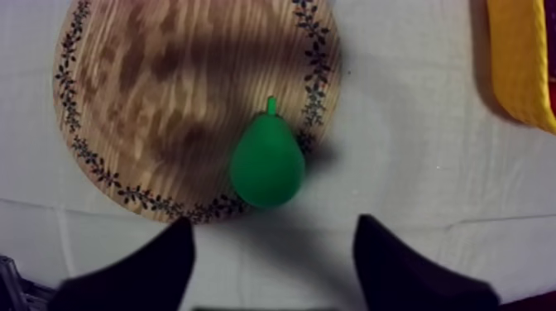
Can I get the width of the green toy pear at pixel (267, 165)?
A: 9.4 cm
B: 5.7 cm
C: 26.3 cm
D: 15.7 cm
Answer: B
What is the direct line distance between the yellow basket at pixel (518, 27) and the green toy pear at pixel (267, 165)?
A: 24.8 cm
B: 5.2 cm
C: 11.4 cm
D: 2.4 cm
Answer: A
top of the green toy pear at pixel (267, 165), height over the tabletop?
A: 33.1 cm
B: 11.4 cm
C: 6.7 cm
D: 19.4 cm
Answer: C
